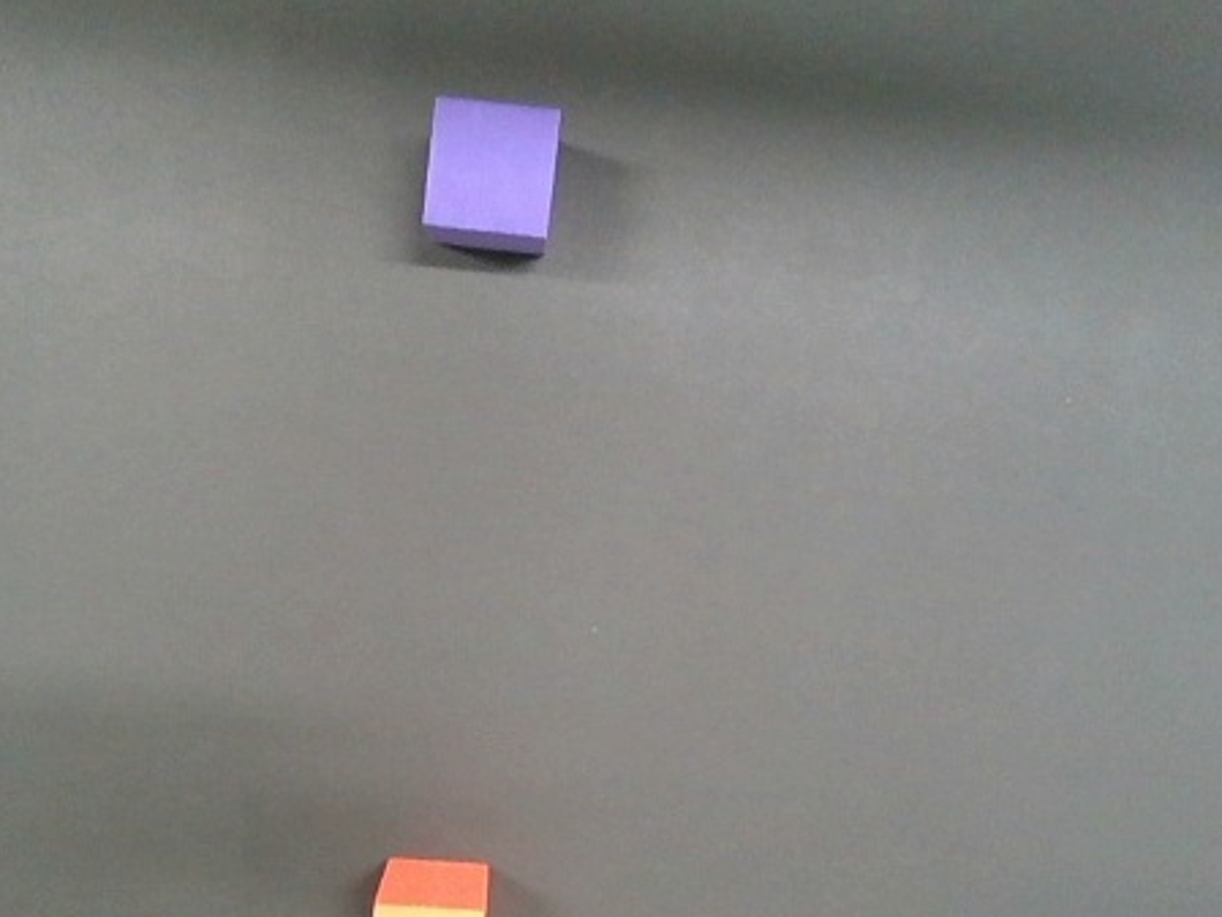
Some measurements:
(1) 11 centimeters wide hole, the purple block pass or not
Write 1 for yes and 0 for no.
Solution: 1
